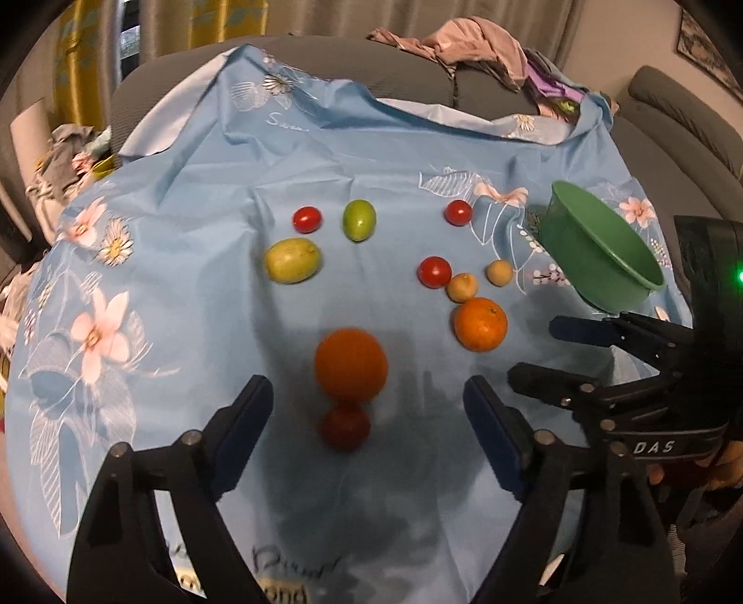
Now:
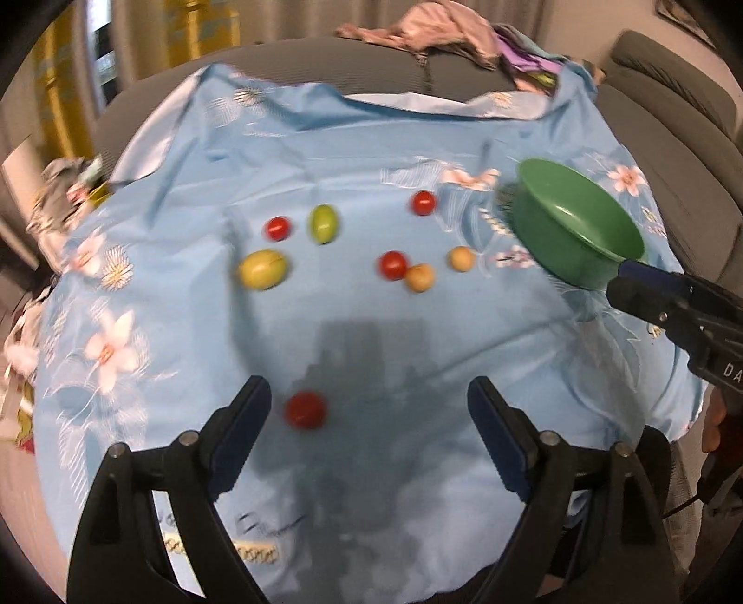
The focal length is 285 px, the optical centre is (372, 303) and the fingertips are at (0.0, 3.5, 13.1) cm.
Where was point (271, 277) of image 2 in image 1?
[302, 270]
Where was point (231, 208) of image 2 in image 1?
[255, 191]
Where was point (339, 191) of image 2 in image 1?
[373, 189]
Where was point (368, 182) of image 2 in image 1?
[404, 184]
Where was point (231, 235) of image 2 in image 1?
[255, 219]
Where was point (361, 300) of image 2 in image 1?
[401, 305]
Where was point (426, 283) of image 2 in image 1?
[469, 293]
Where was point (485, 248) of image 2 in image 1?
[523, 265]
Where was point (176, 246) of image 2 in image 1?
[189, 224]
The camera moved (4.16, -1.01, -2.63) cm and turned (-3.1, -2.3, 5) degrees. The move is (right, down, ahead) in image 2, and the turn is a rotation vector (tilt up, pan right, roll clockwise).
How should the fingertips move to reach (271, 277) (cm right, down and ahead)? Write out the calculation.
Same point in image 1: (302, 270)
Lens distortion: too large to triangulate
Estimated depth ~ 24.2 cm
Right of the camera ~ -9.0 cm
Down from the camera ~ -2.3 cm
Offset = (right, down, depth) - fingertips = (-9.0, -2.3, 24.2) - (0.0, 3.5, 13.1) = (-9.0, -5.8, 11.1) cm
Between the fingers? no
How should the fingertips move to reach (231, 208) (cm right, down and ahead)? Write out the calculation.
Same point in image 1: (255, 191)
Lens distortion: too large to triangulate
Estimated depth ~ 27.8 cm
Right of the camera ~ -15.8 cm
Down from the camera ~ -10.7 cm
Offset = (right, down, depth) - fingertips = (-15.8, -10.7, 27.8) - (0.0, 3.5, 13.1) = (-15.8, -14.2, 14.7) cm
Between the fingers? no
